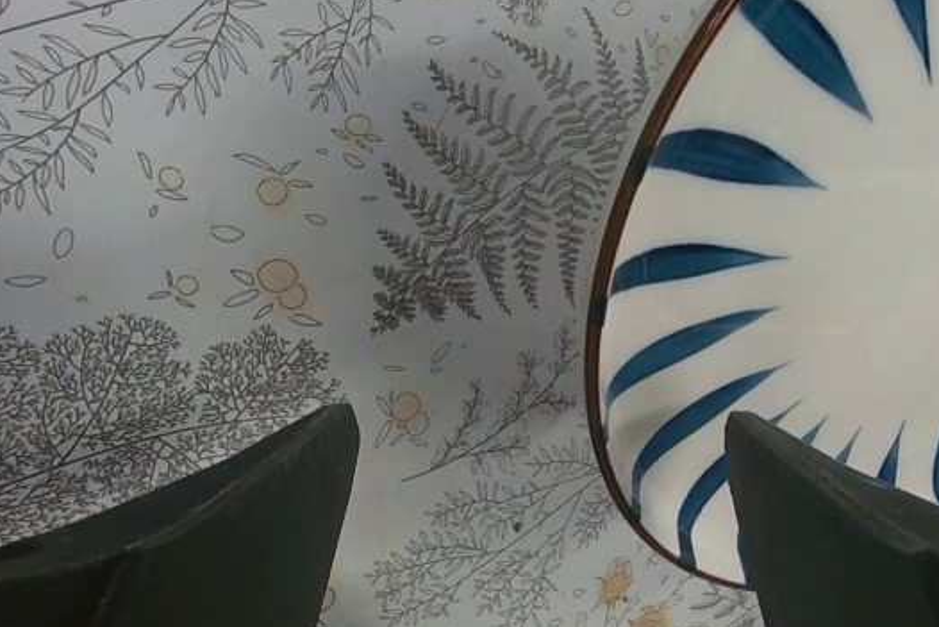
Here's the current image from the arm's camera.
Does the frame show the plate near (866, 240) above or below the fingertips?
above
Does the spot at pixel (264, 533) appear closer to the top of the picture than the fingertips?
no
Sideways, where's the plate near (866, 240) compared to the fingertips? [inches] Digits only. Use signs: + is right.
2.8
